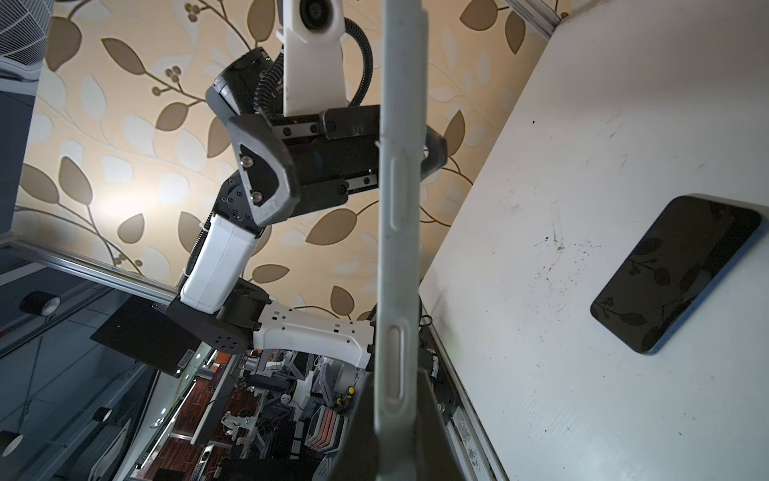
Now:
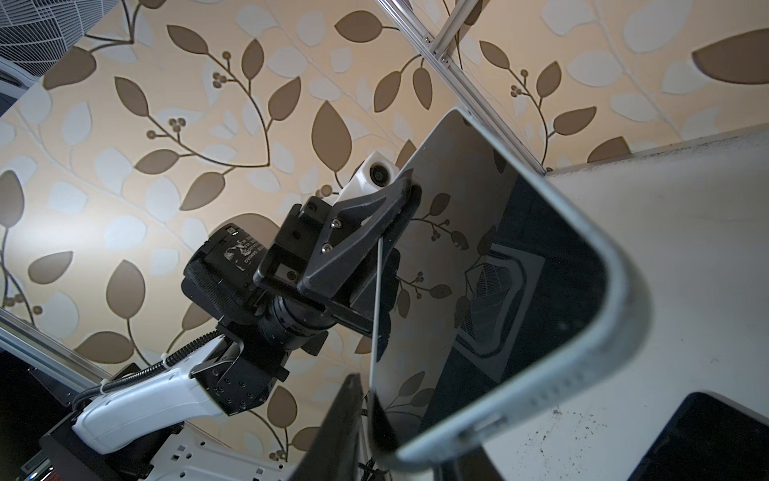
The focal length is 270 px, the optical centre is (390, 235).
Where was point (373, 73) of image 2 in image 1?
out of view
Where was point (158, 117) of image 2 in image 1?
[155, 71]
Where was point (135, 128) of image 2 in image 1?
[141, 89]
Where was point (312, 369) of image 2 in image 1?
[357, 269]
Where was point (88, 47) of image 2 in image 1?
[64, 13]
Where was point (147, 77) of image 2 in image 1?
[128, 30]
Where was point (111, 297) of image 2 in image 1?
[184, 243]
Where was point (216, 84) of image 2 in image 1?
[192, 17]
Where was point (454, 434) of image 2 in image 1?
moved
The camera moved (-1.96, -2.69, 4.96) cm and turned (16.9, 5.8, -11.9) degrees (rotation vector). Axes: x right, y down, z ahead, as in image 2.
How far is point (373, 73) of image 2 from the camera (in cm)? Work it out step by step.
Match in image 1: out of view, so can't triangulate
Depth by eye ≈ 66.0 cm
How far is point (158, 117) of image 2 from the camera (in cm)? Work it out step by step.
Match in image 1: (155, 71)
Lens distortion: small, but non-square pixels can throw off triangulation
Depth by eye ≈ 55.4 cm
